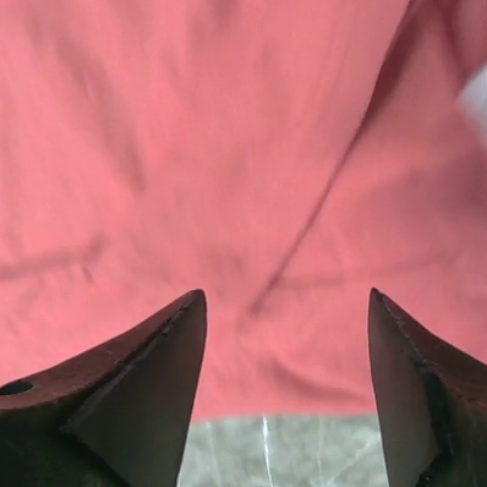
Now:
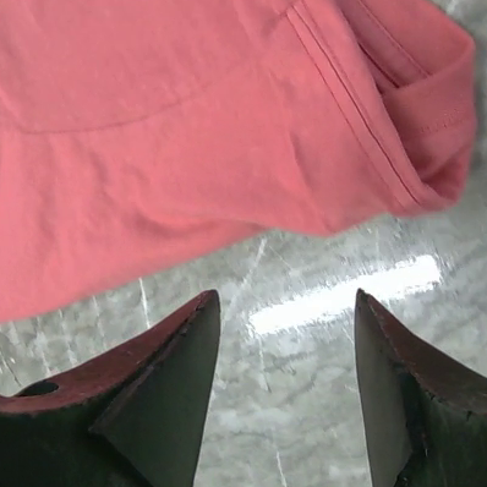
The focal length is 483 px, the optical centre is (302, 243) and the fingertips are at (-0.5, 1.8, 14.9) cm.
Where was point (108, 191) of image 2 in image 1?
[242, 337]
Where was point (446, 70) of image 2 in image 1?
out of view
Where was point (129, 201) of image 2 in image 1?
[266, 351]
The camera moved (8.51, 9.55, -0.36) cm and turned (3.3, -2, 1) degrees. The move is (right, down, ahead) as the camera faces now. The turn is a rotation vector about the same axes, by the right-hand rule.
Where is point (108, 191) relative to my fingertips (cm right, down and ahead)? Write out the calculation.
Same point in image 1: (242, 337)
Lens distortion: small
Corrected for the turn = (242, 337) rotated by (-3.3, 2, -1) degrees = (260, 367)
Parallax in y = 367 − 191 = 176 px
Pixels from centre = 367 − 243 = 124 px
Depth = (focal length × move down − pixels from centre × move ahead) ÷ parallax = (483 × 9.55 − 124 × (-0.36)) ÷ 176 = (4612.65 − (-44.64)) ÷ 176 = 4657.29 ÷ 176 = 26.5 cm
Right of the camera = (x − centre x) × depth ÷ focal length = (108 − 302) × 26.5 ÷ 483 = -10.6 cm
Down from the camera = (y − centre y) × depth ÷ focal length = (191 − 243) × 26.5 ÷ 483 = -2.9 cm
From the fingertips = (right, down, depth) − fingertips = (-10.6, -2.9, 26.5) − (-0.5, 1.8, 14.9) = (-10.1, -4.7, 11.6) cm
Is that point where the fingertips would close? no
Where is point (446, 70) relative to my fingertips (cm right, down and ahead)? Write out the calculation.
Same point in image 1: out of view, so can't triangulate
Depth by eye ≈ 16.6 cm
Right of the camera = (x − centre x) × depth ÷ focal length = (446 − 302) × 16.6 ÷ 483 = 4.9 cm
Down from the camera = (y − centre y) × depth ÷ focal length = (70 − 243) × 16.6 ÷ 483 = -5.9 cm
From the fingertips = (right, down, depth) − fingertips = (4.9, -5.9, 16.6) − (-0.5, 1.8, 14.9) = (5.4, -7.7, 1.7) cm
Is that point where the fingertips would close? no
